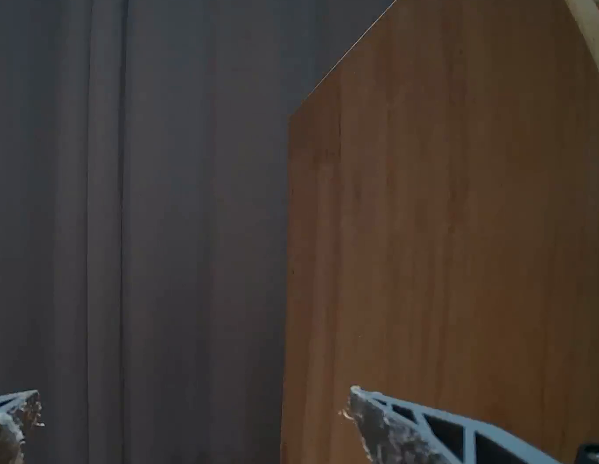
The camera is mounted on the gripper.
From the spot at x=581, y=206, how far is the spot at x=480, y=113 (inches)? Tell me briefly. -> About 2.2 inches apart.
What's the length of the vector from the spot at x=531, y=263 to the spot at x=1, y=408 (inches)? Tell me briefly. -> Approximately 5.7 inches.
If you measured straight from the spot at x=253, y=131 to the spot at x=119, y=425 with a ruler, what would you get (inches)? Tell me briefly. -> About 28.5 inches, straight-line.
